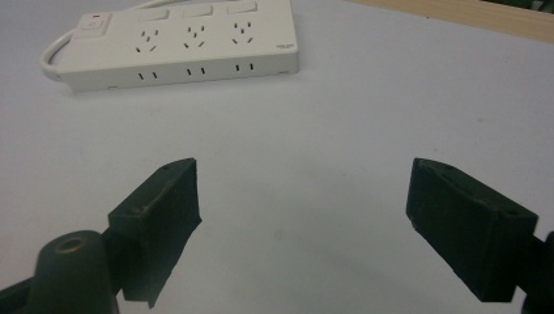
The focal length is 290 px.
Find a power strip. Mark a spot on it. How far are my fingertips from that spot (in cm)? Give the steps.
Where the fingertips would meet: at (298, 173), depth ≈ 11.2 cm
Power strip: at (192, 42), depth ≈ 25.6 cm
Ahead = object depth − fingertip depth = 25.6 − 11.2 = 14.4 cm
Right of the fingertips ≈ -8.5 cm
Down from the fingertips ≈ -11.0 cm
Distance = √(ahead² + right² + down²) = √(14.4² + (-8.5)² + (-11.0)²) = 20.0 cm
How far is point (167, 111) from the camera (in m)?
0.249
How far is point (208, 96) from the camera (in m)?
0.255
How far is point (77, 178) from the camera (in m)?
0.218
